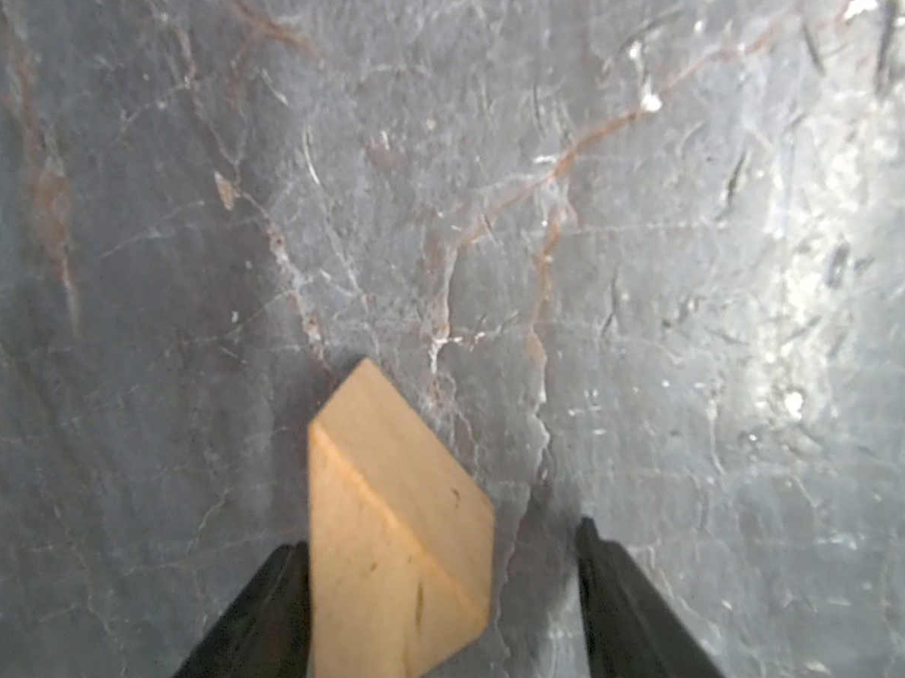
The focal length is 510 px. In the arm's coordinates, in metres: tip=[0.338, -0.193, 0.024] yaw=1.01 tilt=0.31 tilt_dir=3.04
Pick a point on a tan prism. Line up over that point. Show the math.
Tan prism: pixel (396, 558)
Spot straight below the gripper: (439, 578)
Error right in the image: about -0.004 m
Error up in the image: about 0.015 m
Image right, in the arm's axes = (cos(yaw), sin(yaw)) = (cos(1.01), sin(1.01)) = (0.532, 0.847)
Image up, in the arm's axes = (-sin(yaw), cos(yaw)) = (-0.847, 0.532)
Move = error right * image right + error up * image up = -0.004 * (0.532, 0.847) + 0.015 * (-0.847, 0.532) = (-0.015, 0.005) m
Goal = tip + move = (0.338, -0.193) + (-0.015, 0.005) = (0.323, -0.188) m
Length of the move = sqrt((-0.015)^2 + 0.005^2) = 0.016 m
Lined up to begin with (within 0.02 m)? 0.016 < 0.02, so yes
